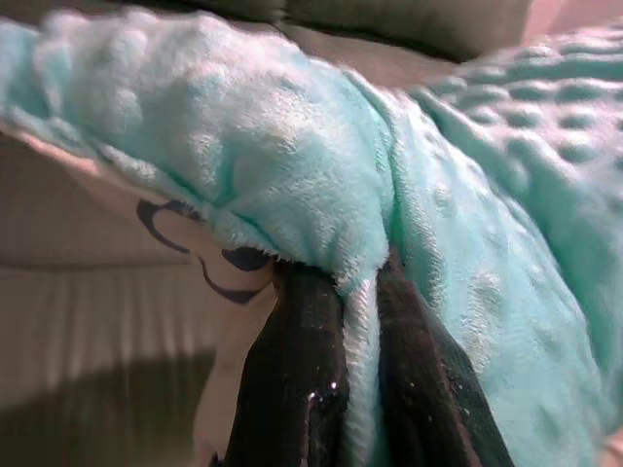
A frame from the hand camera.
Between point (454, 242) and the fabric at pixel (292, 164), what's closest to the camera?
The fabric at pixel (292, 164) sits closer.
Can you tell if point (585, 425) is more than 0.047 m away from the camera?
Yes.
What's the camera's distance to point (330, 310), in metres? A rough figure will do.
Looks like 0.07 m.
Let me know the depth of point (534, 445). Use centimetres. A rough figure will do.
Somewhere near 10 cm.
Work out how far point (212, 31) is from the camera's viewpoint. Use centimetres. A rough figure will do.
Somewhere near 10 cm.
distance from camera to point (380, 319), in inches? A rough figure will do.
Roughly 3 in from the viewpoint.
